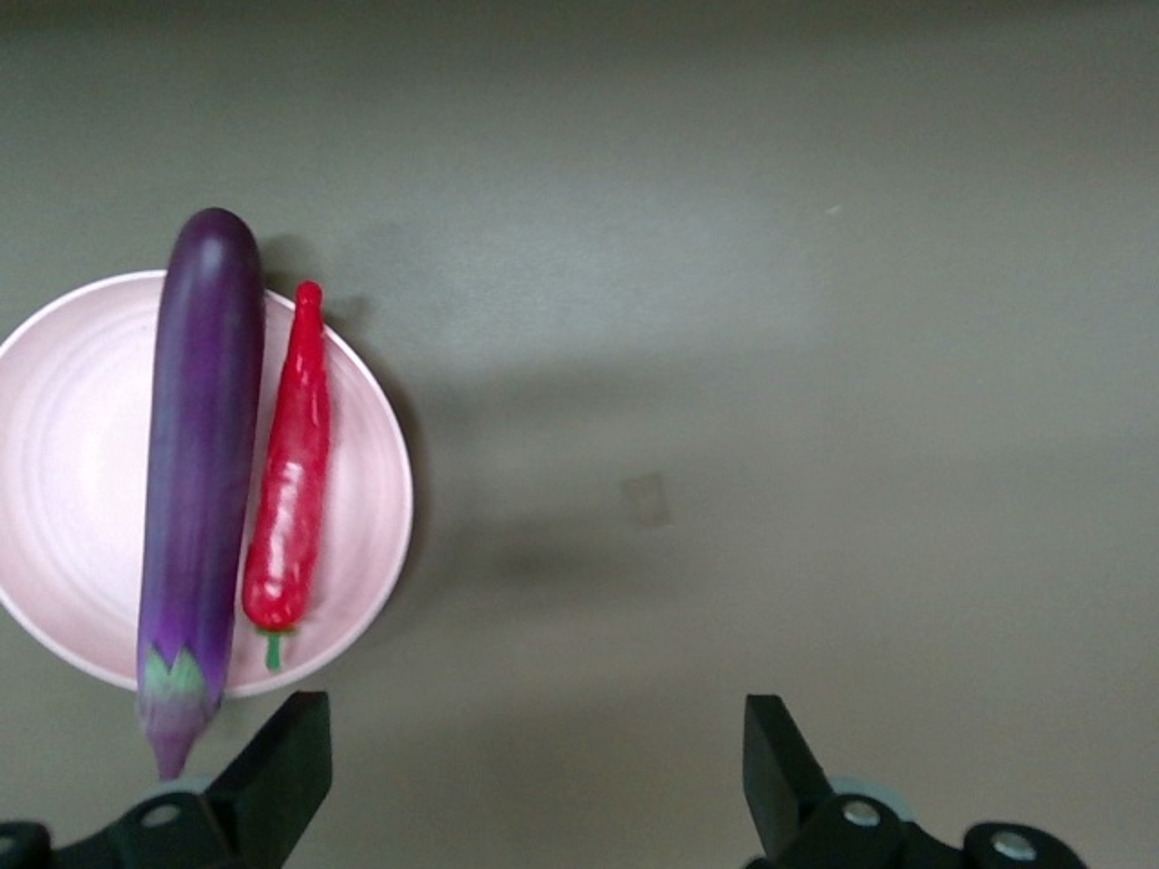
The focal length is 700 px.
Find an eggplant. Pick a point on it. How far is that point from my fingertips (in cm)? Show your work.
Where the fingertips would meet: pixel (541, 707), depth ≈ 16.4 cm
Eggplant: pixel (196, 477), depth ≈ 29.0 cm
Ahead = object depth − fingertip depth = 29.0 − 16.4 = 12.6 cm
Right of the fingertips ≈ -15.1 cm
Down from the fingertips ≈ -4.8 cm
Total distance = √(ahead² + right² + down²) = √(12.6² + (-15.1)² + (-4.8)²) = 20.2 cm
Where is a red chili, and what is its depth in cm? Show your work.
Position in the image: (292, 487)
Edges: (268, 634), (325, 326)
Apparent size = √((325 − 268)² + (634 − 326)²) = 313 px
Real size ≈ 14.4 cm
Distance from the camera = focal length × real size ÷ apparent size = 700 × 14.4 ÷ 313 = 32.2 cm
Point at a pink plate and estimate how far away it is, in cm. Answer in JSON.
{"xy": [78, 473], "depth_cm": 33.2}
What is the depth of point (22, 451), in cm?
32.2
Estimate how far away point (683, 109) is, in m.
0.334
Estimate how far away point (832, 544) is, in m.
0.371
